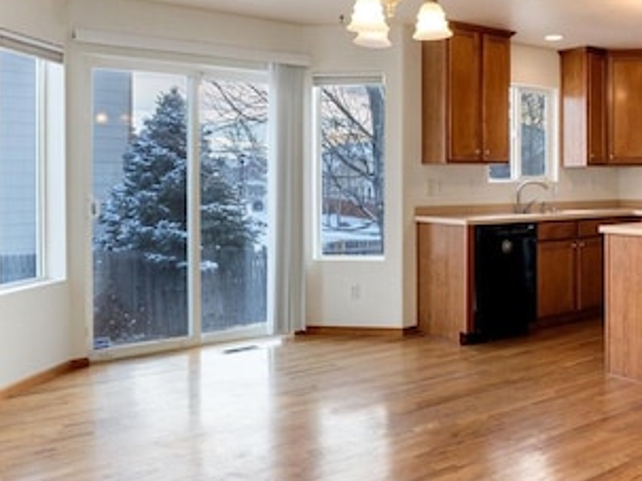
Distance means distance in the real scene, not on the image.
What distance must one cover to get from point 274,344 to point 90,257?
1.40m

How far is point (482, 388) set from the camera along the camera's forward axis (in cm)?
396

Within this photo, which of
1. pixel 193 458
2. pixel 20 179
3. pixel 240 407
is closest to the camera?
pixel 193 458

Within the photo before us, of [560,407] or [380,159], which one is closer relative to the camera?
[560,407]

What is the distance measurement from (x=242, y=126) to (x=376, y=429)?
2.82 meters

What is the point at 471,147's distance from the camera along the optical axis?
540 cm

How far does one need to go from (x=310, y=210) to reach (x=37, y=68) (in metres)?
2.08

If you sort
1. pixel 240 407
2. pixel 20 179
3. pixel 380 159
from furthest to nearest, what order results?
pixel 380 159
pixel 20 179
pixel 240 407

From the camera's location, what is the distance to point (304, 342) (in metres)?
5.36

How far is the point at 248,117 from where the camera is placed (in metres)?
5.42

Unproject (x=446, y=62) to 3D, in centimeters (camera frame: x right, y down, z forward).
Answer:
(99, -139, 524)

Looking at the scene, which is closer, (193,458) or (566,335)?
(193,458)

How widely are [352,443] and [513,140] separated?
3.79m

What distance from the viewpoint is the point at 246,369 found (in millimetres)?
4622

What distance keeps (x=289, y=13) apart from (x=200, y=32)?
25.5 inches

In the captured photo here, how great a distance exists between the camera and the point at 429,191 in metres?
5.54

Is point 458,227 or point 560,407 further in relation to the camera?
point 458,227

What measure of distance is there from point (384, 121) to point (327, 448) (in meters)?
2.91

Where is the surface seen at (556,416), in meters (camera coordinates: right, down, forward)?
(1.21, 0.90, 3.41)

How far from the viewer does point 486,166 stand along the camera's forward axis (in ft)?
19.3

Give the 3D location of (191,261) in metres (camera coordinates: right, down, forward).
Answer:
(-0.90, 0.14, 5.24)

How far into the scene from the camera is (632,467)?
275 cm

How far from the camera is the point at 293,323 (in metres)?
5.49
